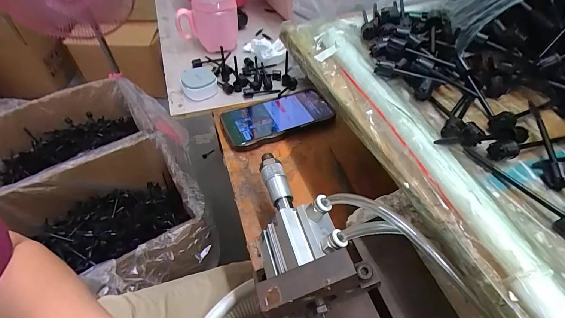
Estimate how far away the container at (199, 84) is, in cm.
49.5
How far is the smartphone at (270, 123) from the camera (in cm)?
44.4
